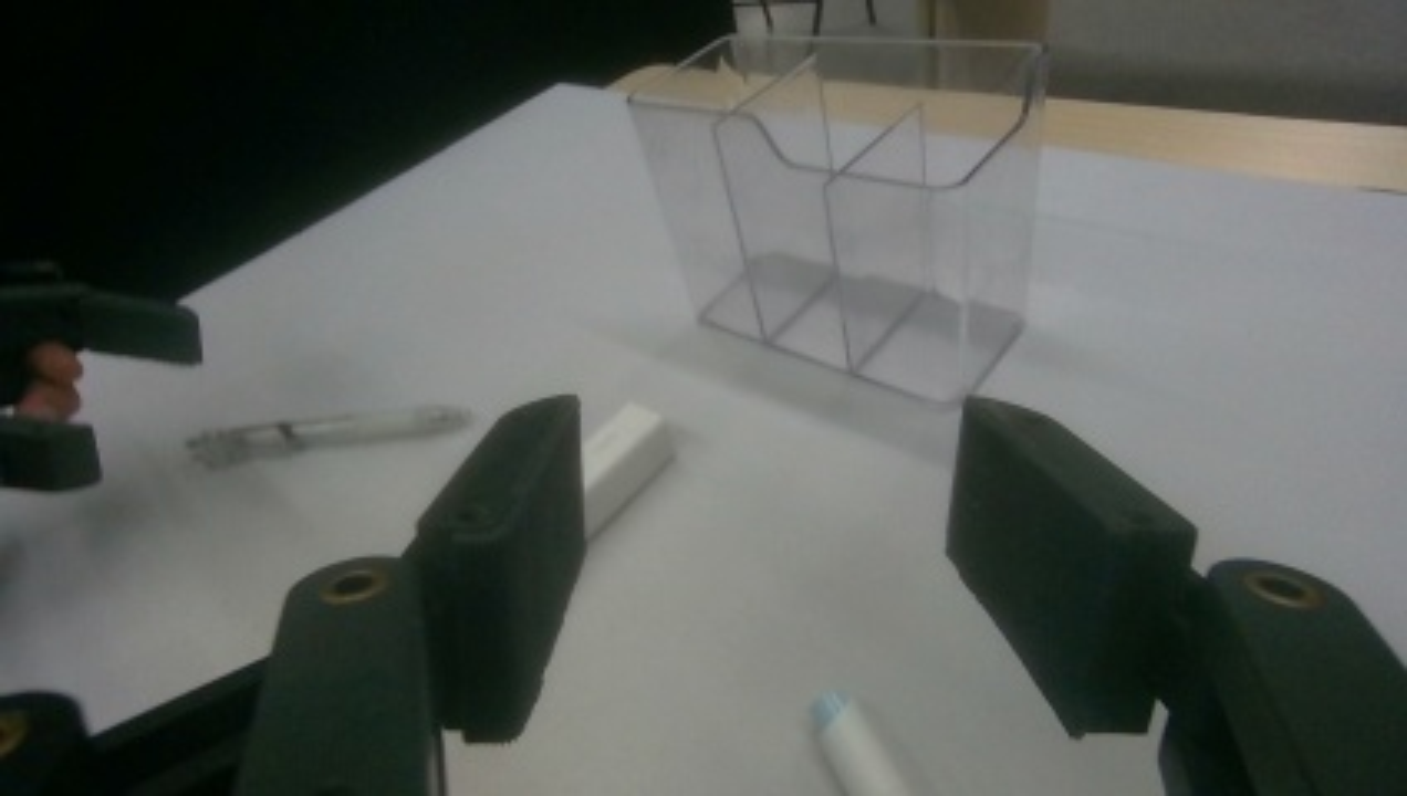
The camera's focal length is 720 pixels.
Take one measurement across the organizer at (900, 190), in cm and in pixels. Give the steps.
True size ≈ 13.2 cm
Edges: (664, 210), (1032, 223)
Size in the image = √((1032 − 664)² + (223 − 210)²) = 368 px
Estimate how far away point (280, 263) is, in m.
0.480
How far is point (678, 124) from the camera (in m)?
0.245
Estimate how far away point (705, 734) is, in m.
0.191
